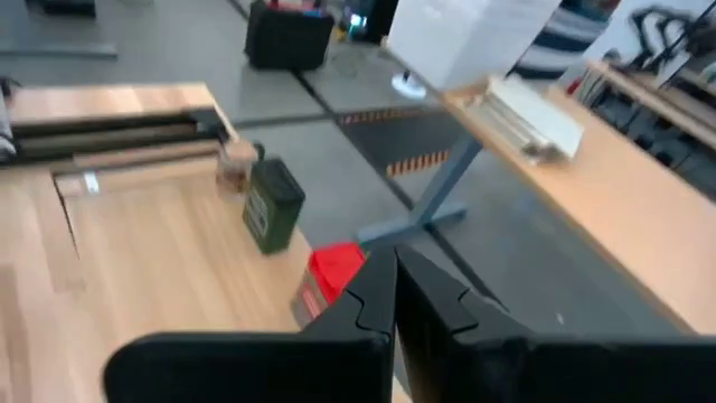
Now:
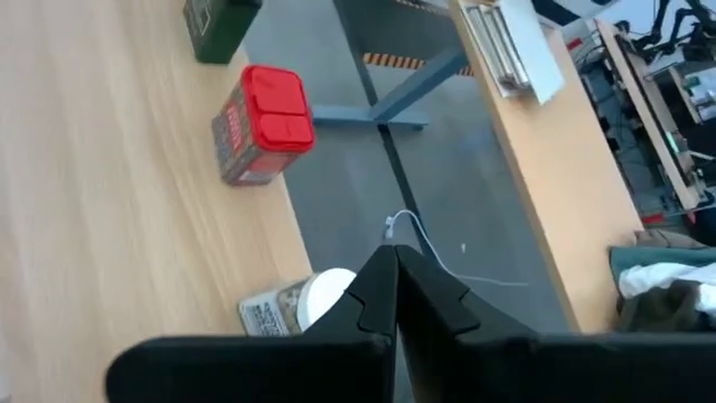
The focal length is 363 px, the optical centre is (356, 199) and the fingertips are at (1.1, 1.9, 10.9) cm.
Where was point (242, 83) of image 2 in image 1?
[309, 268]
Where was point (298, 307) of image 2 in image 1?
out of view
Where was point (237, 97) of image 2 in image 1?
[308, 282]
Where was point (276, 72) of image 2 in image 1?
[335, 250]
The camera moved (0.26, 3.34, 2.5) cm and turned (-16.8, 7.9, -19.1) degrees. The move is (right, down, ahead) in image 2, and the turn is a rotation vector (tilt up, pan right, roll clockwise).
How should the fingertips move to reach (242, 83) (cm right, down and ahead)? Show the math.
Match in image 1: (309, 268)
Lens distortion: small
With the camera's turn undone = (309, 268) rotated by (16.8, -7.9, 19.1) degrees = (255, 135)
Disparity in y = 135 − 83 = 52 px
Pixels from centre = 135 − 199 = -64 px
Depth = (focal length × move down − pixels from centre × move ahead) ÷ disparity = (363 × 3.34 − (-64) × 2.5) ÷ 52 = (1212.42 − (-160)) ÷ 52 = 1372.42 ÷ 52 = 26.4 cm
Right of the camera ≈ -8.4 cm
Down from the camera ≈ -8.5 cm
Offset = (right, down, depth) − fingertips = (-8.4, -8.5, 26.4) − (1.1, 1.9, 10.9) = (-9.5, -10.4, 15.5) cm
Is that point where the fingertips would close? no
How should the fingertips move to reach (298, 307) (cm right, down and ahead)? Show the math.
Match in image 1: out of view, so can't triangulate
Depth by eye ≈ 21.2 cm
Right of the camera = (x − centre x) × depth ÷ focal length = (298 − 356) × 21.2 ÷ 363 = -3.4 cm
Down from the camera = (y − centre y) × depth ÷ focal length = (307 − 199) × 21.2 ÷ 363 = 6.3 cm
Offset = (right, down, depth) − fingertips = (-3.4, 6.3, 21.2) − (1.1, 1.9, 10.9) = (-4.5, 4.4, 10.3) cm
Is that point where the fingertips would close? no
